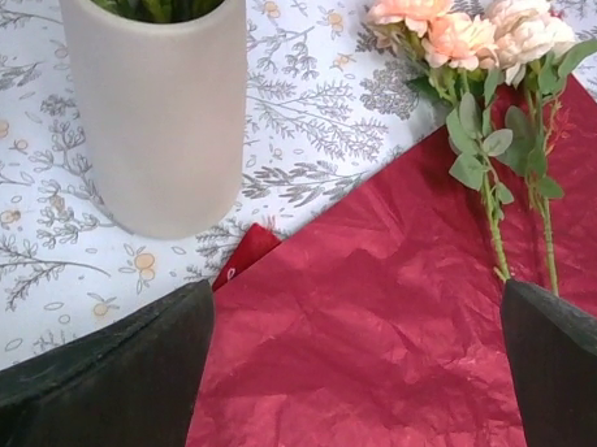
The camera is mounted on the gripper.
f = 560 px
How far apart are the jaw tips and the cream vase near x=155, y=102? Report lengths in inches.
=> 5.9
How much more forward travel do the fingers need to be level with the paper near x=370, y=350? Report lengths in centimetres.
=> 11.0
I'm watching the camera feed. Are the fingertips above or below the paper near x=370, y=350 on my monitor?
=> above
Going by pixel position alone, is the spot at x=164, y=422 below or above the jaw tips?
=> below
